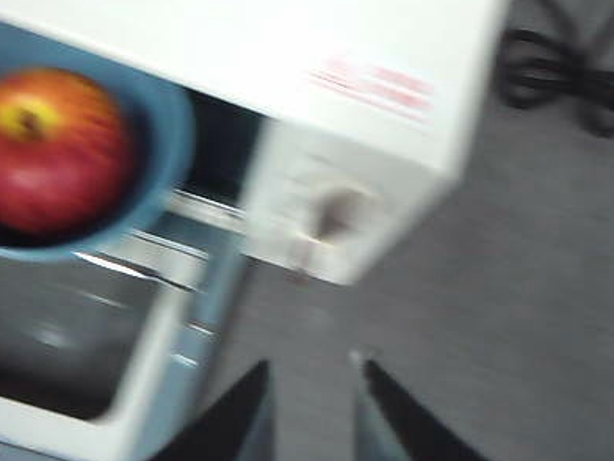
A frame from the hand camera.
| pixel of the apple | (43,156) |
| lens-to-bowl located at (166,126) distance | 12.6 inches |
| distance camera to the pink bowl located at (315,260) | not in this picture |
